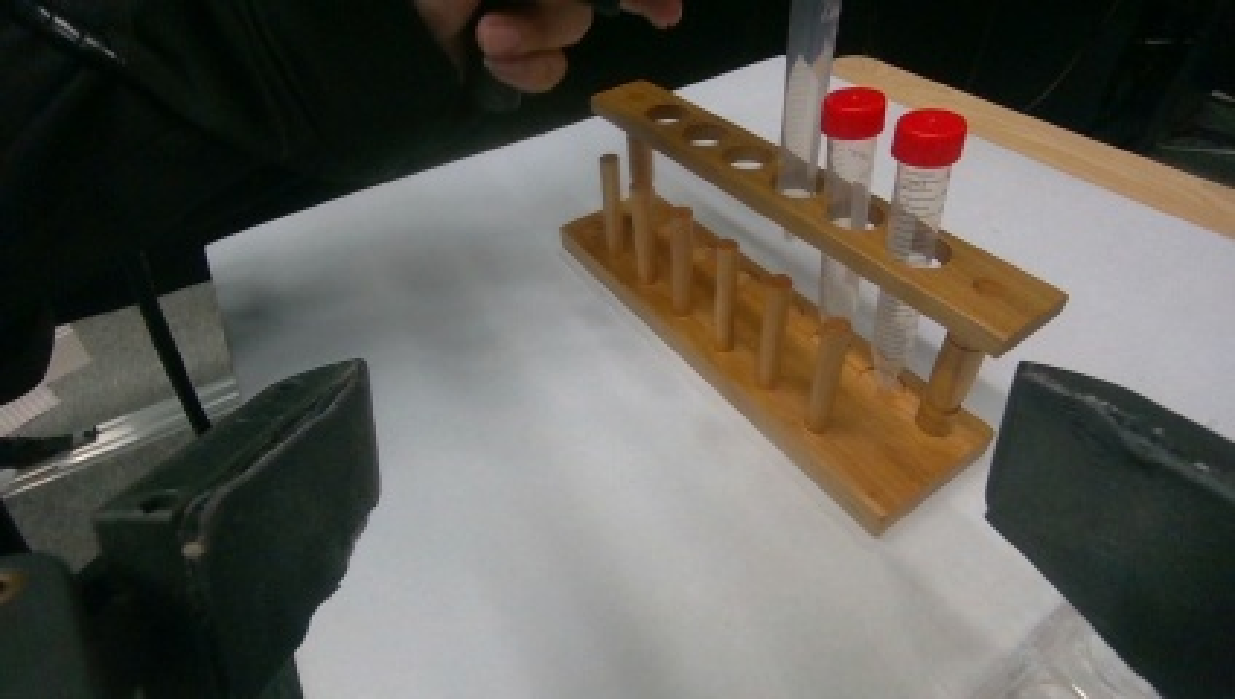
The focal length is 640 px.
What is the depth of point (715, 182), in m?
0.282
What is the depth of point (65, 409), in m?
1.216
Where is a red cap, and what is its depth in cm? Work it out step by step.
Position in the image: (927, 141)
Edge pixels: (899, 130), (964, 147)
Size in the image = sqrt((964 - 899)^2 + (147 - 130)^2) = 67 px
Physical size: about 2.0 cm
Distance from the camera = focal length * physical size / size in the image = 640 * 2.0 / 67 = 19.1 cm
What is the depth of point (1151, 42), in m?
1.272
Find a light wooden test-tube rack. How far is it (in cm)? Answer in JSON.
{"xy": [881, 444], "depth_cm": 25.2}
